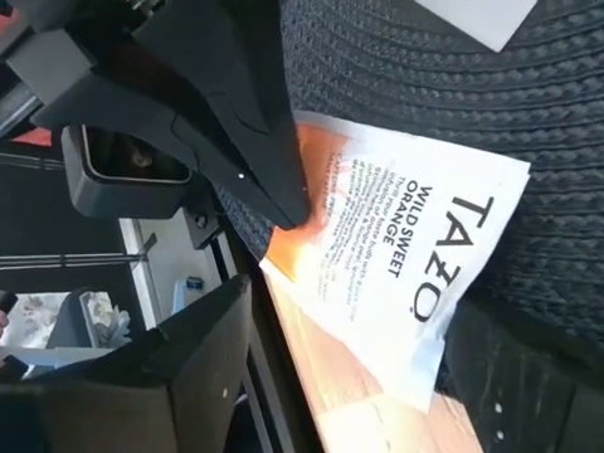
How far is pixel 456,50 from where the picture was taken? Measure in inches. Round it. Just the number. 4
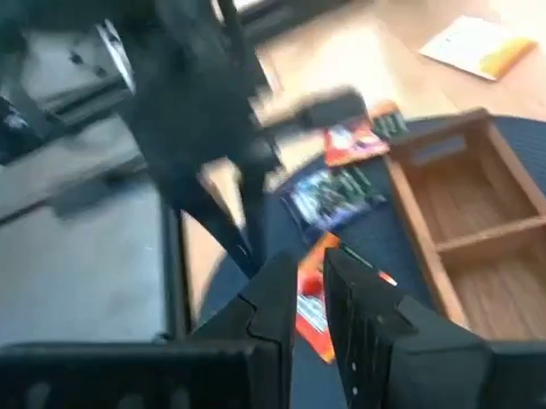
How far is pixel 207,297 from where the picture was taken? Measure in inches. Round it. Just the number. 13
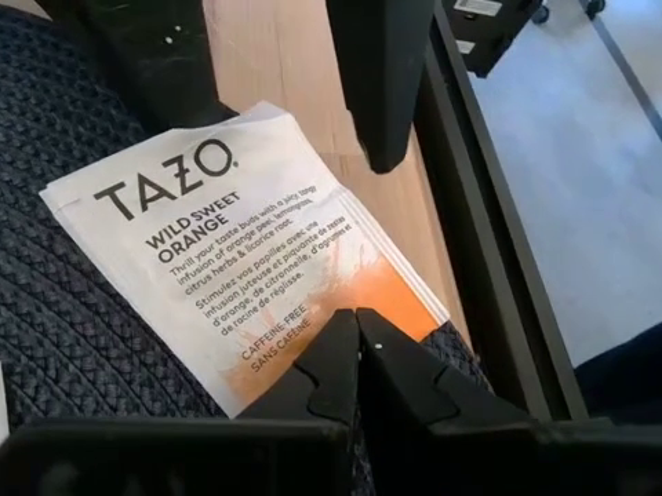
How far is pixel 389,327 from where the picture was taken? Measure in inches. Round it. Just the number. 4
